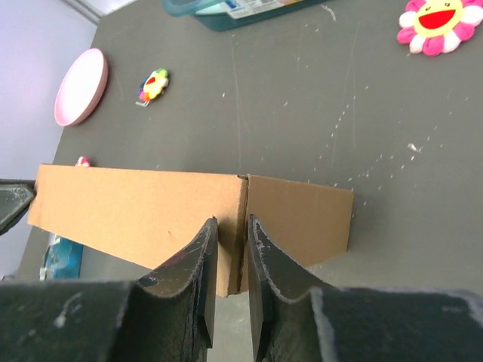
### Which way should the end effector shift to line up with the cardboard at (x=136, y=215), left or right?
left

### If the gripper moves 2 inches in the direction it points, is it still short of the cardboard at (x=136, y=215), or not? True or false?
False.

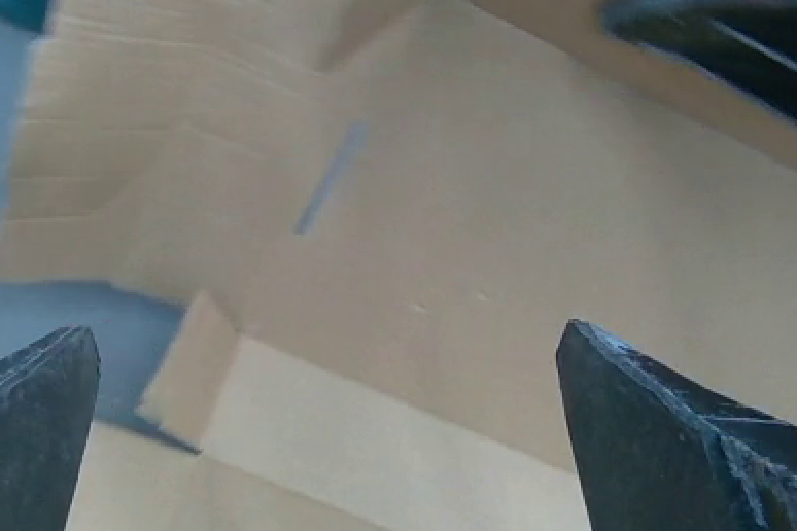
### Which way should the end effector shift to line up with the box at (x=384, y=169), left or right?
right

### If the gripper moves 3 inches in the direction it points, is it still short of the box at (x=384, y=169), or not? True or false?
True.

